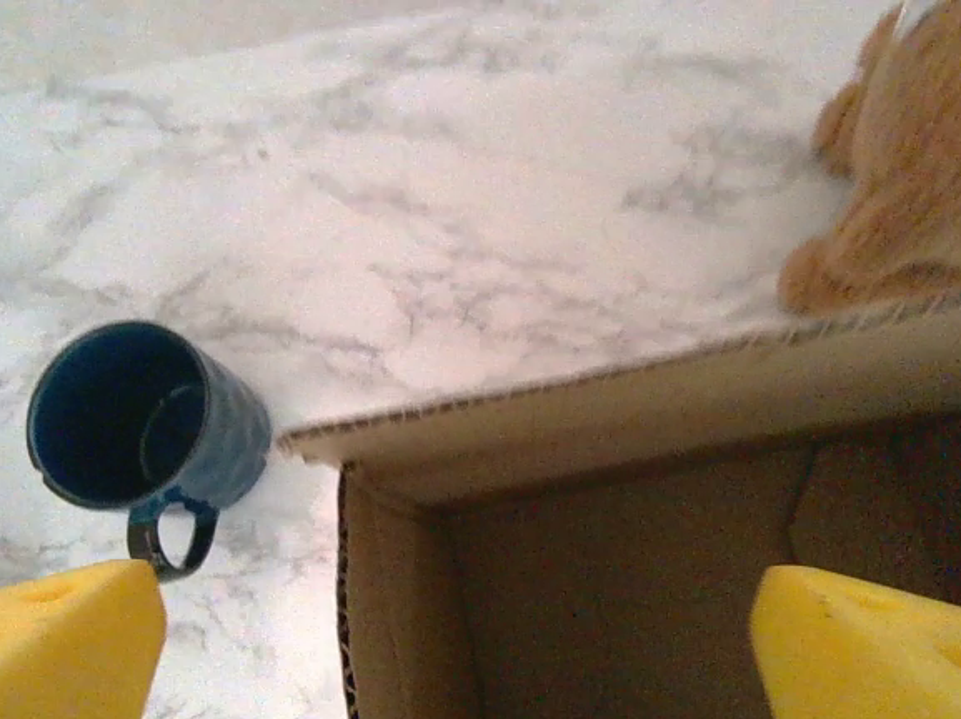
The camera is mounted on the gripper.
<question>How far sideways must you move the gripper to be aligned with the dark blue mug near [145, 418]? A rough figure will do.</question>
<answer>left: 18 cm</answer>
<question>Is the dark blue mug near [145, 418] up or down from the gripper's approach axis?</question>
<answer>down</answer>
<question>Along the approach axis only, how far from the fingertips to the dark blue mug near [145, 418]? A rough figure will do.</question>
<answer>about 25 cm</answer>
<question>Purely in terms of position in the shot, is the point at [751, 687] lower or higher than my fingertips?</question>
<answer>lower</answer>
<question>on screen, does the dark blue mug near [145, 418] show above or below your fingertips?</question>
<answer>above</answer>
